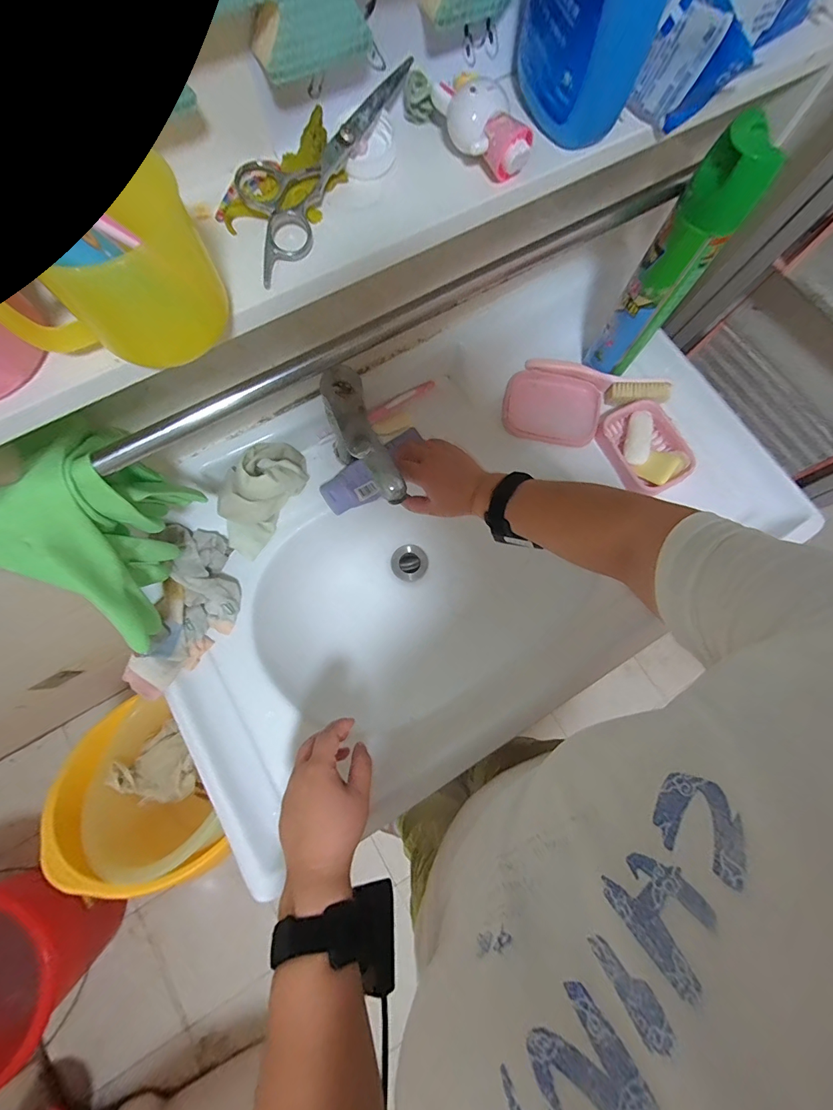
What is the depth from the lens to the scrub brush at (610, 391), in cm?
57.2
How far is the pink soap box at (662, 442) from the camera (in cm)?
56.0
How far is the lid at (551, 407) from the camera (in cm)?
58.4
